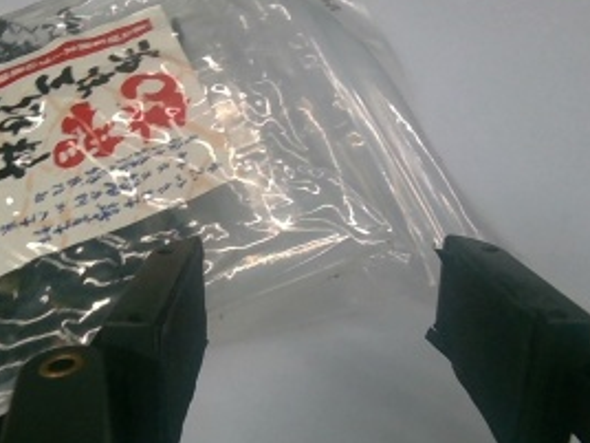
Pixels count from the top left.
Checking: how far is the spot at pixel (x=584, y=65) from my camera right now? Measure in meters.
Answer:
The spot at pixel (x=584, y=65) is at a depth of 0.193 m.
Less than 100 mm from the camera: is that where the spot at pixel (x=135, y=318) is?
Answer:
Yes.
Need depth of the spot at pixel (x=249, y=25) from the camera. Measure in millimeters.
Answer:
The camera sees the spot at pixel (x=249, y=25) at a depth of 188 mm.
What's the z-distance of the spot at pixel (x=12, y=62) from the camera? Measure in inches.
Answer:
Relative to the camera, the spot at pixel (x=12, y=62) sits at a depth of 7.4 in.
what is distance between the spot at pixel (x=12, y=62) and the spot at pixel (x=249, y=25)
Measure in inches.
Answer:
The spot at pixel (x=12, y=62) and the spot at pixel (x=249, y=25) sit about 3.8 in from each other.
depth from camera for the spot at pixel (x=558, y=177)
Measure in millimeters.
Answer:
The camera is separated from the spot at pixel (x=558, y=177) by 171 mm.
